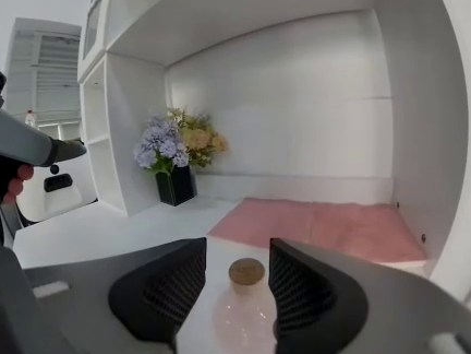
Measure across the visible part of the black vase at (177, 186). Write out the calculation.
Physical span ≈ 12.2 cm
Edges: (158, 190), (193, 183)
Span in the image = √((193 − 158)² + (190 − 183)²) = 36 px
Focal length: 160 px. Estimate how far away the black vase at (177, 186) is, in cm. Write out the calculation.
Distance = focal length × physical span / span in the image = 160 × 12.2 / 36 = 54.2 cm
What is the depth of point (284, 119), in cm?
42.1
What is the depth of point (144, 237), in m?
0.334
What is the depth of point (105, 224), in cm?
38.4
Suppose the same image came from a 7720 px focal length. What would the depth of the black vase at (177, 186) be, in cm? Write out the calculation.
Distance = focal length × physical span / span in the image = 7720 × 12.2 / 36 = 2616.2 cm
